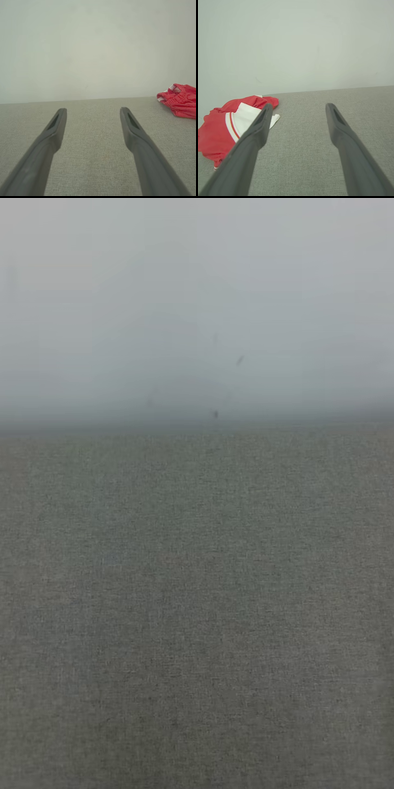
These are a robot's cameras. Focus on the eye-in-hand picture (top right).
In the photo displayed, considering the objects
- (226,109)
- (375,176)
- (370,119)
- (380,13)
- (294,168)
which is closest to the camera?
(375,176)

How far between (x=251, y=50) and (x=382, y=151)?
2.086ft

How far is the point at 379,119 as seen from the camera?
292 millimetres

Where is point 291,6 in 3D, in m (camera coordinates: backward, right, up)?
(-0.551, -0.020, 0.378)

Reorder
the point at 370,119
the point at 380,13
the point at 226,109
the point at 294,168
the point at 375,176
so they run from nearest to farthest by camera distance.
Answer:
the point at 375,176 → the point at 294,168 → the point at 370,119 → the point at 226,109 → the point at 380,13

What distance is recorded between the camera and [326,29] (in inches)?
22.37

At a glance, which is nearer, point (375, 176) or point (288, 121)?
point (375, 176)

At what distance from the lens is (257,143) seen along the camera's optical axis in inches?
3.06

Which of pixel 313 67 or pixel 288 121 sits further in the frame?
pixel 313 67

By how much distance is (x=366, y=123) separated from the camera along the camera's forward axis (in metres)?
0.29

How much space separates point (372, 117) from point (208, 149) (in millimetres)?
355

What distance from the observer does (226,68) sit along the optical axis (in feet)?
2.24

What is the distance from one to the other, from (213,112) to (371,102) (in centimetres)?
43.9

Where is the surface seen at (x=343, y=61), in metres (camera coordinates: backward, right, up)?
(-0.611, 0.219, 0.171)

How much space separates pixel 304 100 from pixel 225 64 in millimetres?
491

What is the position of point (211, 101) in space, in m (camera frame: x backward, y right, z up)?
(-0.775, -0.498, -0.020)

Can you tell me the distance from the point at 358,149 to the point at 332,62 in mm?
600

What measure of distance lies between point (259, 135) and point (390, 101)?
39.0cm

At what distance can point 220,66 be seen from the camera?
26.92 inches

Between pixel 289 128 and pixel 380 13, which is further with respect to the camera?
pixel 380 13

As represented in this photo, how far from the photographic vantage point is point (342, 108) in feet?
1.15

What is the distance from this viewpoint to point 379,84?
2.087 ft

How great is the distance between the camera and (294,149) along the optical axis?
10.09 inches
